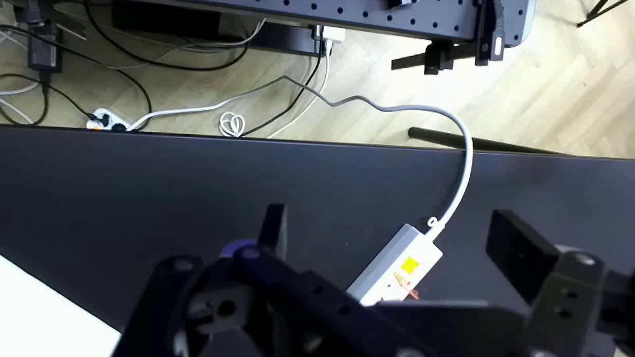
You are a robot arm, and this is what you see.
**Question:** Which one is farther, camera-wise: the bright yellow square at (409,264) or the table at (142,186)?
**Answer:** the bright yellow square

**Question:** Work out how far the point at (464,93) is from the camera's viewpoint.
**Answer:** 145.7 centimetres

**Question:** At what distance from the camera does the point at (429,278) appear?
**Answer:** 53.9 centimetres

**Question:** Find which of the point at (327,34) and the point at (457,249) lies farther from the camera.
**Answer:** the point at (327,34)

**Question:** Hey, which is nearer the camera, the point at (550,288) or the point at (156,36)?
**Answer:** the point at (550,288)

